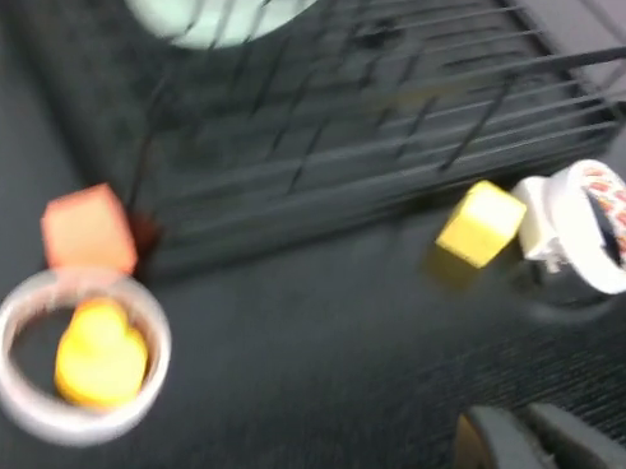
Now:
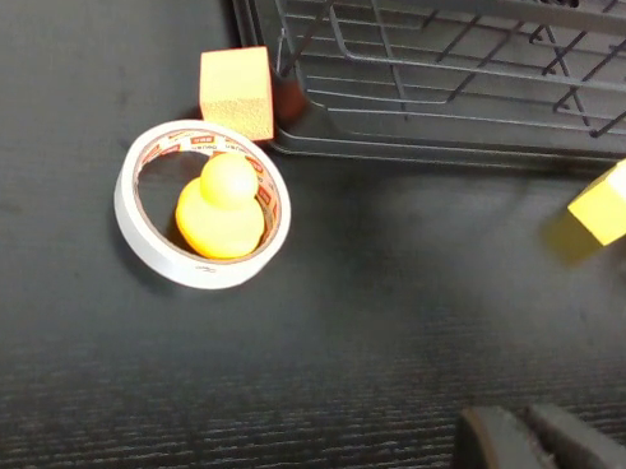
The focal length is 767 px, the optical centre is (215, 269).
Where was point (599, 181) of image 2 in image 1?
[455, 216]
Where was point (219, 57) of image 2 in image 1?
[64, 205]
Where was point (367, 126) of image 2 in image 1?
[224, 227]
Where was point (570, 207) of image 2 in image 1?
[437, 242]
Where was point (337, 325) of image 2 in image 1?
[239, 432]
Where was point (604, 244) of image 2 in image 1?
[480, 266]
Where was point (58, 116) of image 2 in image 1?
out of view
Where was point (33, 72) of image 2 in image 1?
out of view
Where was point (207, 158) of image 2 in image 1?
[78, 301]
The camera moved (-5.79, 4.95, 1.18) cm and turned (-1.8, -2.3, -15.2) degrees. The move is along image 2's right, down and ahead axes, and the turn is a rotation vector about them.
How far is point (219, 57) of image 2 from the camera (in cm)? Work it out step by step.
In image 1: (64, 205)
Lens distortion: small
With the camera's turn undone = (64, 205) rotated by (1.8, 2.3, 15.2) degrees = (120, 148)
Disparity in x = 120 - 219 = -99 px
Pixels from centre = 120 - 215 = -95 px
Depth = (focal length × move right - pixels from centre × move ahead) / disparity = (767 × (-5.79) - (-95) × 1.18) / (-99) = (-4440.93 - (-112.1)) / (-99) = -4328.83 / (-99) = 43.7 cm
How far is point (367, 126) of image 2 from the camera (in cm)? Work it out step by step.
In image 1: (224, 227)
Lens distortion: small
With the camera's turn undone = (224, 227) rotated by (1.8, 2.3, 15.2) degrees = (268, 211)
Disparity in x = 268 - 367 = -99 px
Pixels from centre = 268 - 215 = 53 px
Depth = (focal length × move right - pixels from centre × move ahead) / disparity = (767 × (-5.79) - 53 × 1.18) / (-99) = (-4440.93 - 62.54) / (-99) = -4503.47 / (-99) = 45.5 cm
